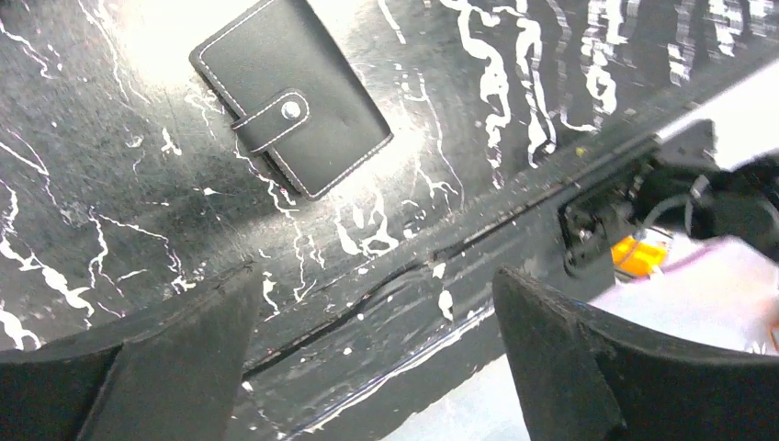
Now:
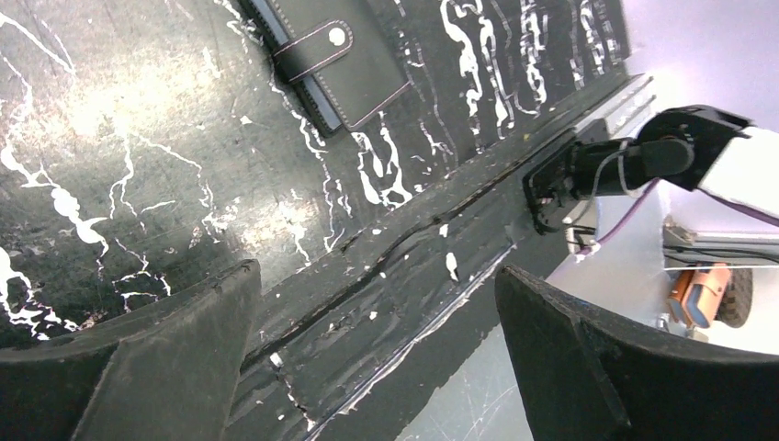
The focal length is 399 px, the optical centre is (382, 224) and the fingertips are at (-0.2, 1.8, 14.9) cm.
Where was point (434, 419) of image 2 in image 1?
[409, 437]
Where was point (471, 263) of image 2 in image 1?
[473, 300]
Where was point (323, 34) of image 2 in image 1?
[275, 110]
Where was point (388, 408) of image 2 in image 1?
[357, 428]
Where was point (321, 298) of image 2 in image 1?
[299, 331]
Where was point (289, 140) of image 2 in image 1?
[256, 203]
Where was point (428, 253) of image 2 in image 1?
[417, 293]
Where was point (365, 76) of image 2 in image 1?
[330, 141]
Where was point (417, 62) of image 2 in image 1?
[418, 97]
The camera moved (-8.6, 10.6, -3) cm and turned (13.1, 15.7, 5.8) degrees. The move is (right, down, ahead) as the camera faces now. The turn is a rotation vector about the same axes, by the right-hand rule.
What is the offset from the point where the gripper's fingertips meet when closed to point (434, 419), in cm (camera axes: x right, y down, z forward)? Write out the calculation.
Match in image 1: (409, 437)
Lens distortion: small
Without the rotation = (409, 437) rotated by (-13.1, -15.7, -5.8) degrees = (324, 579)
Shift in y = 579 - 419 = 160 px
Pixels from centre = 579 - 224 = 355 px
Depth = (focal length * move down - pixels from centre * move ahead) / shift = (399 * 10.6 - 355 * (-3)) / 160 = (4229.4 - (-1065)) / 160 = 5294.4 / 160 = 33.1 cm
Right of the camera = (x - centre x) * depth / focal length = (434 - 382) * 33.1 / 399 = 4.3 cm
Down from the camera = (y - centre y) * depth / focal length = (419 - 224) * 33.1 / 399 = 16.2 cm
Offset = (right, down, depth) - fingertips = (4.3, 16.2, 33.1) - (-0.2, 1.8, 14.9) = (4.5, 14.4, 18.2) cm
Would closing now pinch that exact spot? no
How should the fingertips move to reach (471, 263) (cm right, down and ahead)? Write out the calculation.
Match in image 1: (473, 300)
Lens distortion: small
Without the rotation = (473, 300) rotated by (-13.1, -15.7, -5.8) degrees = (377, 393)
Shift in y = 393 - 263 = 130 px
Pixels from centre = 393 - 224 = 169 px
Depth = (focal length * move down - pixels from centre * move ahead) / shift = (399 * 10.6 - 169 * (-3)) / 130 = (4229.4 - (-507)) / 130 = 4736.4 / 130 = 36.4 cm
Right of the camera = (x - centre x) * depth / focal length = (471 - 382) * 36.4 / 399 = 8.1 cm
Down from the camera = (y - centre y) * depth / focal length = (263 - 224) * 36.4 / 399 = 3.6 cm
Offset = (right, down, depth) - fingertips = (8.1, 3.6, 36.4) - (-0.2, 1.8, 14.9) = (8.3, 1.8, 21.5) cm
Would closing now pinch that exact spot? no
